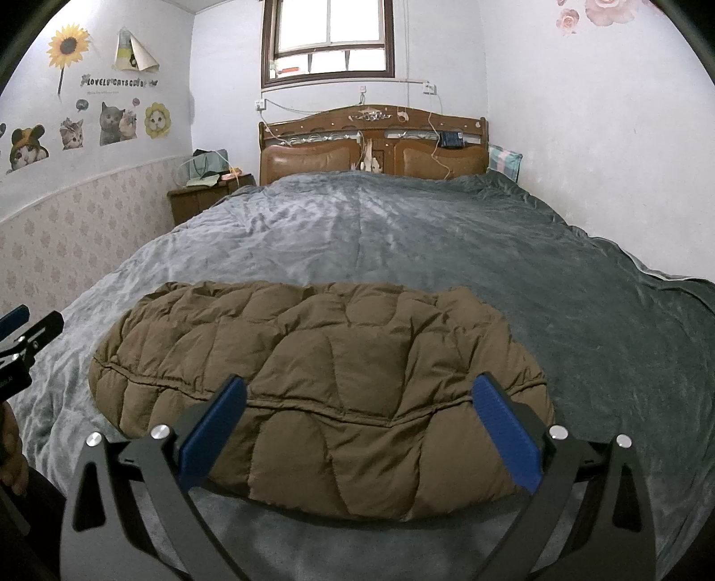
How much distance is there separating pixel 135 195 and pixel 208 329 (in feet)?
6.355

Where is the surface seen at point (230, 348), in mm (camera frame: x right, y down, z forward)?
(-118, 49, 229)

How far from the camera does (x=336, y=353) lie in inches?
8.92

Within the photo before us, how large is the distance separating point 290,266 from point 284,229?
0.306m

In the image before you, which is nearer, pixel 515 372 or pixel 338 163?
pixel 515 372

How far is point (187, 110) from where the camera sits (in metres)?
1.673

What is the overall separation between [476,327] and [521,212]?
109.5 centimetres

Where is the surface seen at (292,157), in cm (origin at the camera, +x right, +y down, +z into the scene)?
(-50.7, -103.9, 185.4)

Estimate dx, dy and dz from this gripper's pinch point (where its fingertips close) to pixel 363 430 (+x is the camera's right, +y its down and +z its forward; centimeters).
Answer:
(0.2, 6.0, 5.3)

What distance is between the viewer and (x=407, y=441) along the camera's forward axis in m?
0.180

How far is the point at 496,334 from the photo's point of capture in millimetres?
236

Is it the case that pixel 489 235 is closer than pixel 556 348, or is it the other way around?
pixel 556 348

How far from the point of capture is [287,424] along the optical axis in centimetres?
17.9

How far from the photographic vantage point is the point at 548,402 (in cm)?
16.3

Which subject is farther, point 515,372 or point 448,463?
point 515,372

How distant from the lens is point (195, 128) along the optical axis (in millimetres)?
1802

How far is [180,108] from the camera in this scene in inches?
62.33

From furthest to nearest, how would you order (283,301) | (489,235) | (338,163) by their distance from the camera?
(338,163) > (489,235) > (283,301)

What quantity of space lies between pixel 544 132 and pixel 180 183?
103.58 inches

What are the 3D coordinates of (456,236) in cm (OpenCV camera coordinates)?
(29.4, -17.9, 79.2)

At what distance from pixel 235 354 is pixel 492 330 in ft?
0.787

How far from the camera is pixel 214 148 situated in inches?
75.25

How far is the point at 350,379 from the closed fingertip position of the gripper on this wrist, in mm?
85

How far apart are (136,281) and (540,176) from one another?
5.817 feet

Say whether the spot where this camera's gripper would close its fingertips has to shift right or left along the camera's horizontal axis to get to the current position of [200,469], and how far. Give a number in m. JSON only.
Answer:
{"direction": "left", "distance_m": 0.051}

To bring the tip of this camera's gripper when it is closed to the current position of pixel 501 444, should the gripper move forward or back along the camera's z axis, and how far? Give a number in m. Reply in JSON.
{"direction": "back", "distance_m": 0.050}

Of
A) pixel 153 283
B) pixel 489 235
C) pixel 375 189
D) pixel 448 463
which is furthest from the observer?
pixel 375 189
